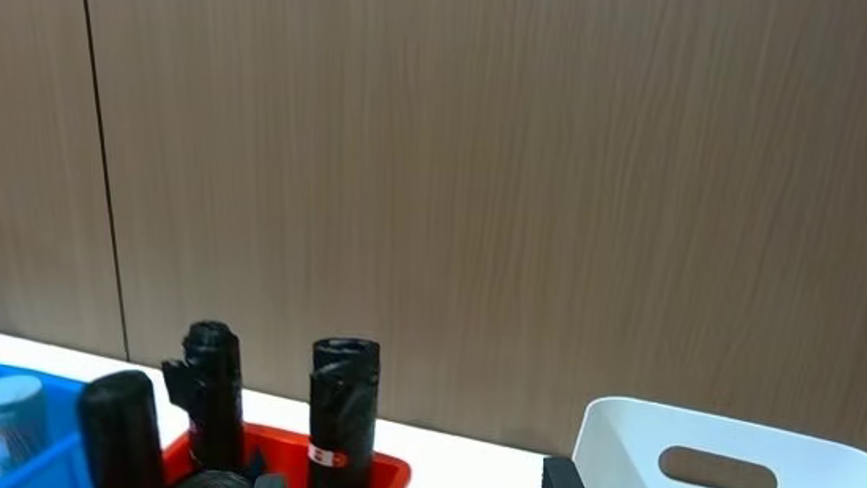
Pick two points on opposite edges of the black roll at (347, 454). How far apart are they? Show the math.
True size ≈ 4.3 cm
Edges: (309, 451), (372, 456)
Apparent size = sqrt((372 - 309)^2 + (456 - 451)^2) = 63 px
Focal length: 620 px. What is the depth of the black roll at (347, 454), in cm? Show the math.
Distance from the camera = focal length * true size / apparent size = 620 * 4.3 / 63 = 42.3 cm
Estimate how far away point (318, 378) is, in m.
0.402
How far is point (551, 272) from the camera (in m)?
0.544
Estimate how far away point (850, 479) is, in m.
0.419
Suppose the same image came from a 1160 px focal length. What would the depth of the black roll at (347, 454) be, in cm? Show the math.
Distance from the camera = focal length * true size / apparent size = 1160 * 4.3 / 63 = 79.2 cm
